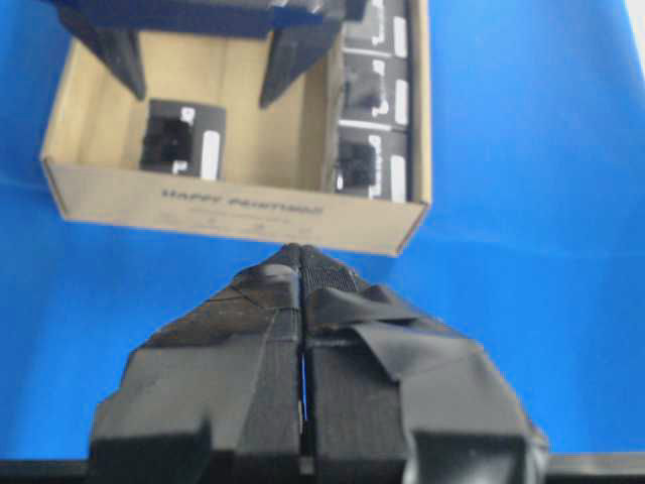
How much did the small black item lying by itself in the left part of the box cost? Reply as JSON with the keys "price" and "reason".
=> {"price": null, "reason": "The photo doesn't show what it cost, so I can't tell."}
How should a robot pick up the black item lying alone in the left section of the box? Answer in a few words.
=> Grip opposite sides gently, lift straight up
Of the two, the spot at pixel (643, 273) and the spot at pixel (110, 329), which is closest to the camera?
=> spot at pixel (110, 329)
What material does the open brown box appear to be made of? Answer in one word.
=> Cardboard
